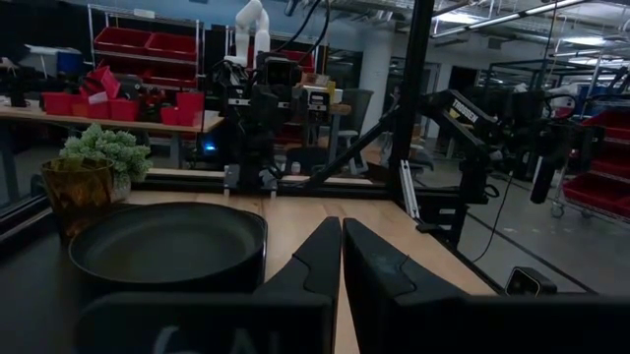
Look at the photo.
[request] camera to the cup distance pls
Measure in centimetres. No need to be exact.
[reply] 46
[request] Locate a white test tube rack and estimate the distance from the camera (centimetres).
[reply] Not in this picture.
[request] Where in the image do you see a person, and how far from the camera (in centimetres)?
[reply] Not in this picture.
[request] Can the camera see the plate right now? Reply YES or NO.
[reply] YES.
